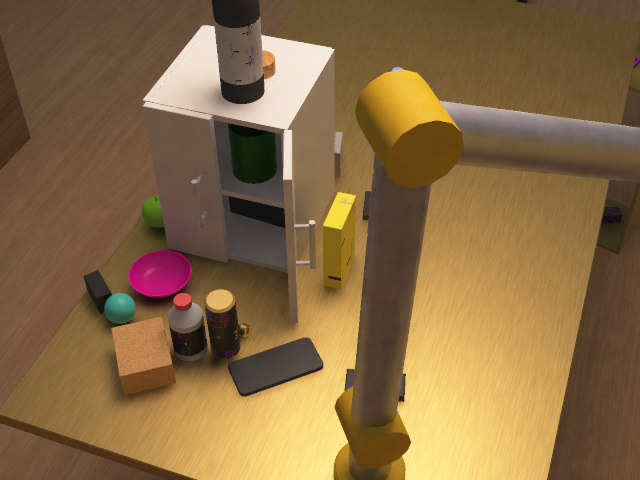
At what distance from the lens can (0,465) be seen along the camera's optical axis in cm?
248.4

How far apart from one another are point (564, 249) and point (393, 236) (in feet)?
2.871

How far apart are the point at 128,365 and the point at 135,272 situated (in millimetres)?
255

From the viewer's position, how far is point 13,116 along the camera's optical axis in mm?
3365

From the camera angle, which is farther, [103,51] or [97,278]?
[103,51]

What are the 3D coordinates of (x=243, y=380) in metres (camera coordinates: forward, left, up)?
(1.567, 0.133, -0.243)

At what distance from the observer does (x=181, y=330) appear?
1.548 metres

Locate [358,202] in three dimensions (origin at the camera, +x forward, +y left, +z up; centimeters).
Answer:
(190.1, -8.1, 7.9)

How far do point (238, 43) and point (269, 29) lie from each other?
2.648 m

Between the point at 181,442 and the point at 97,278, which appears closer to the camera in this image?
the point at 181,442

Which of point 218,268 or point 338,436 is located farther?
point 218,268

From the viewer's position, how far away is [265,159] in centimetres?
163.9

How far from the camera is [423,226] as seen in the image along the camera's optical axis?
1034 millimetres

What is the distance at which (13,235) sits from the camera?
3.125 m

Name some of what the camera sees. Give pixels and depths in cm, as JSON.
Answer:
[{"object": "phone", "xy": [275, 366], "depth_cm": 158.8}, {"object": "bottle", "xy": [187, 328], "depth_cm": 154.6}]

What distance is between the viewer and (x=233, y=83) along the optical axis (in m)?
1.531

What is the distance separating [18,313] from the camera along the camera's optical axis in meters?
2.873

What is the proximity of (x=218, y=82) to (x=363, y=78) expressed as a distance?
68.8cm
